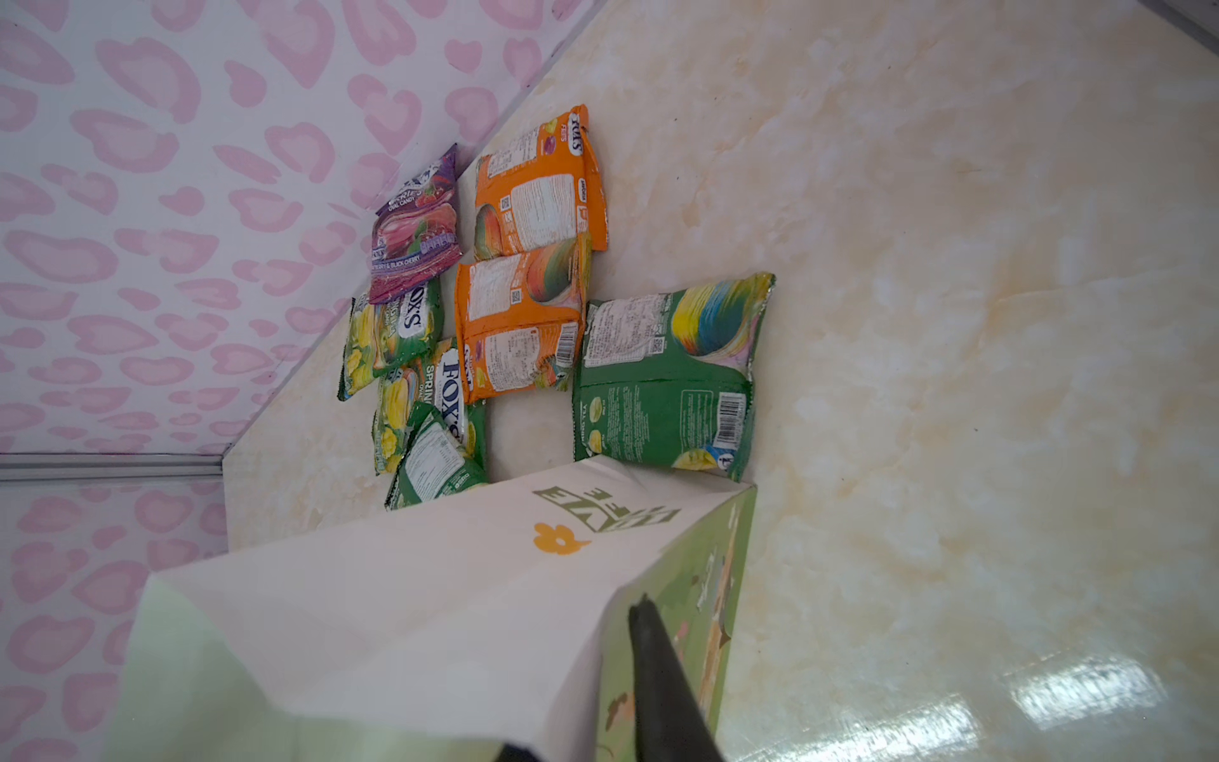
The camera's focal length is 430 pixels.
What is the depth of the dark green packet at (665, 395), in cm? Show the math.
Actual size ≈ 11.6 cm
Edge pixels: (655, 465), (680, 291)
Size in the image = √((680 − 655)² + (465 − 291)²) = 176 px
Distance = focal length × actual size / size in the image = 430 × 11.6 / 176 = 28.3 cm
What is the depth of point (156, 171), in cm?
41.4
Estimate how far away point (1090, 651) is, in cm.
20.7
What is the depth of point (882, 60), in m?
0.286
